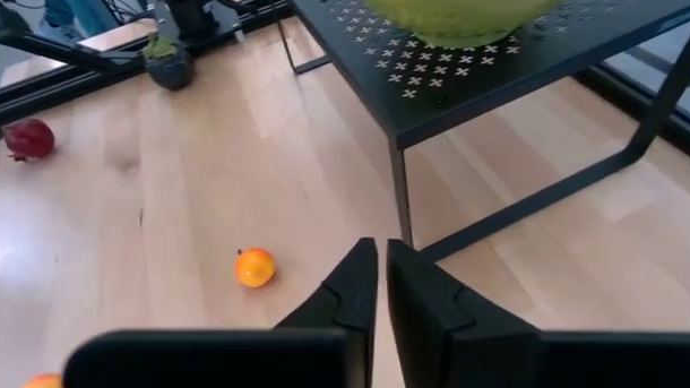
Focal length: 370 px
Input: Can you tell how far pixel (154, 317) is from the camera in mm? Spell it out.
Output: Three hundred eleven millimetres.
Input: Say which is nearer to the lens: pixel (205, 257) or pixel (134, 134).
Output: Pixel (205, 257).
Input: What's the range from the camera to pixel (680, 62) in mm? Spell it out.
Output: Two hundred fifty-one millimetres.
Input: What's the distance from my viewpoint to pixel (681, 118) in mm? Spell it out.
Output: Three hundred fifteen millimetres.
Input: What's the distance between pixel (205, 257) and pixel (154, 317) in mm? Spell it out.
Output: Sixty-three millimetres.
